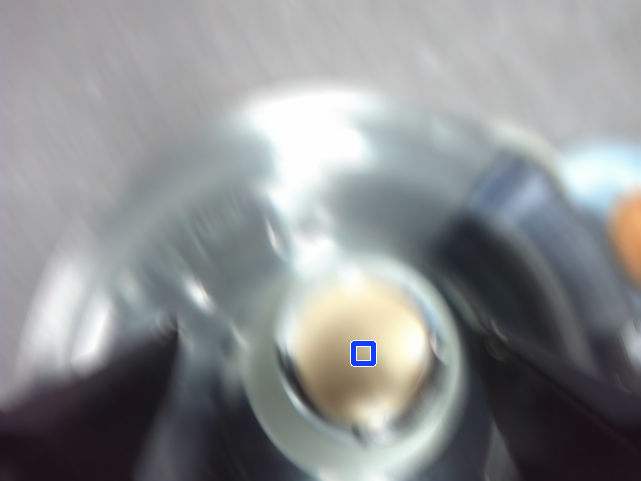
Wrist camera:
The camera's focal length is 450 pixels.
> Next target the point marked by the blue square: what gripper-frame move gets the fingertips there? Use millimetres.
Estimate: 10 millimeters to the right, 4 millimeters down and 4 millimeters back.
